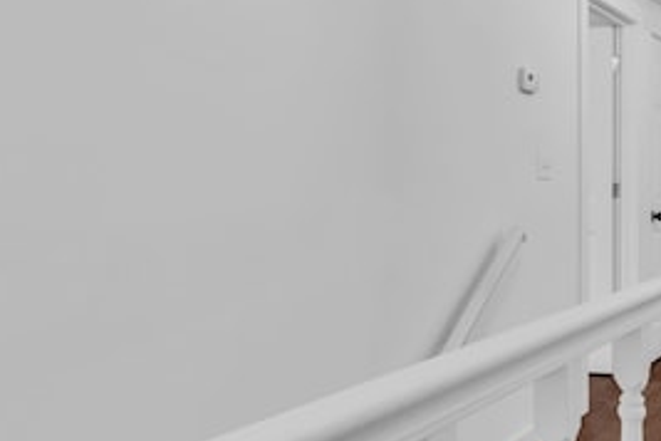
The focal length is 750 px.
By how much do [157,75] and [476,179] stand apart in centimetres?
120

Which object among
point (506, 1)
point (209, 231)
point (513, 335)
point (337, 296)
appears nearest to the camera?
point (513, 335)

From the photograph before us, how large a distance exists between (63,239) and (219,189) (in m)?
0.34

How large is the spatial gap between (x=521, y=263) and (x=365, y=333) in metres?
0.88

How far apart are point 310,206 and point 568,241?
1.50 metres

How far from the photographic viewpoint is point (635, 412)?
1.11 meters

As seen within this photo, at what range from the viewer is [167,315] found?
1570 mm

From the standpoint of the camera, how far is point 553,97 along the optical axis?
2877 mm

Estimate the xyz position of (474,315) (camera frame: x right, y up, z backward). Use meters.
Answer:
(0.45, -0.30, -2.32)

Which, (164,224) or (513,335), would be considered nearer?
(513,335)

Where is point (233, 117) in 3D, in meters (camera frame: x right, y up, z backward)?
(-0.19, 0.22, -1.68)

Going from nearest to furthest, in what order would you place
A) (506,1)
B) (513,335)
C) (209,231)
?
(513,335)
(209,231)
(506,1)

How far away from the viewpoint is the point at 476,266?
2446mm

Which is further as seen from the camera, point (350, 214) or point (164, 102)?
point (350, 214)

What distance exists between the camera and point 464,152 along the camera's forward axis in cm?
237

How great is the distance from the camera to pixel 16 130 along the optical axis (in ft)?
4.45

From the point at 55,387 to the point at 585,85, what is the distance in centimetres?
242

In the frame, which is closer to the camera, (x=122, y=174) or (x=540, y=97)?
(x=122, y=174)

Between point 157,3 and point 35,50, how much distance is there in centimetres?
26

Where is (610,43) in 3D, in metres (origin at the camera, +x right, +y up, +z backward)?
(1.45, 0.92, -3.68)

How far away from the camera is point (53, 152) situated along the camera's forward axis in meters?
1.40

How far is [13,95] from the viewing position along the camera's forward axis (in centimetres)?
135

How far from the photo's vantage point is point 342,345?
1962 millimetres
